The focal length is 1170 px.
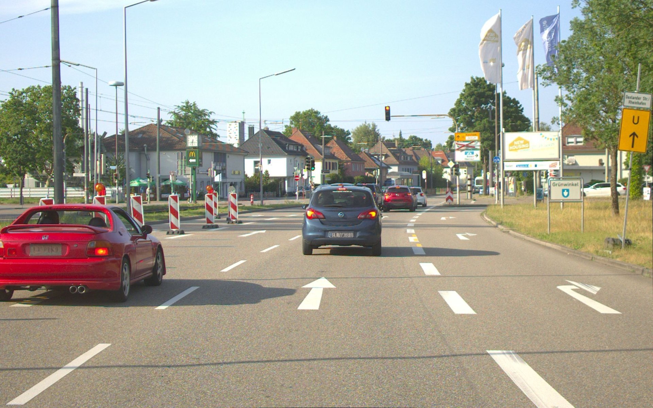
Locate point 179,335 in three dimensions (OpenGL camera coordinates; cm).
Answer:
(-145, -135, -1170)

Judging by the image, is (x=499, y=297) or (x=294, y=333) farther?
(x=499, y=297)

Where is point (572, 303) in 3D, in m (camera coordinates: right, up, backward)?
(3.25, -1.34, -15.24)

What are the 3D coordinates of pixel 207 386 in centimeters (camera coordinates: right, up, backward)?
(-88, -139, -874)

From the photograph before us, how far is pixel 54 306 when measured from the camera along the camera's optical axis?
46.5 ft

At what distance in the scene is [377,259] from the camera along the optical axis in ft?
77.2

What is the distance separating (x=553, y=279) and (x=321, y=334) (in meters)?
8.25

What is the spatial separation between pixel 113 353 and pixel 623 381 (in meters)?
4.46

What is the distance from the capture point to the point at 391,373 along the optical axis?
371 inches

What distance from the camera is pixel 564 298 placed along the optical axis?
15738mm

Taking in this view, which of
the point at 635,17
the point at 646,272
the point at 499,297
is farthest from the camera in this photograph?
the point at 635,17

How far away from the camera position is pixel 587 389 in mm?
8762

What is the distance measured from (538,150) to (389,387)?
2236 inches

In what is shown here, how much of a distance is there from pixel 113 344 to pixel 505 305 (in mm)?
5738

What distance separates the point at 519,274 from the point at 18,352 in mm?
11254

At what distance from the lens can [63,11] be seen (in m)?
40.3

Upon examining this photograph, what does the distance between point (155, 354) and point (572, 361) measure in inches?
144

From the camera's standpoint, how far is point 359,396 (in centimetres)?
836

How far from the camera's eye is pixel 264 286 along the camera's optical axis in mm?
17404

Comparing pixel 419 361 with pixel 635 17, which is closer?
pixel 419 361

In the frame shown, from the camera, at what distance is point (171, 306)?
46.8 ft

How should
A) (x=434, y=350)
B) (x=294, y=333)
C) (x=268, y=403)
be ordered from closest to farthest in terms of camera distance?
(x=268, y=403) < (x=434, y=350) < (x=294, y=333)

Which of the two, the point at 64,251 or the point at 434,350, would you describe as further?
the point at 64,251
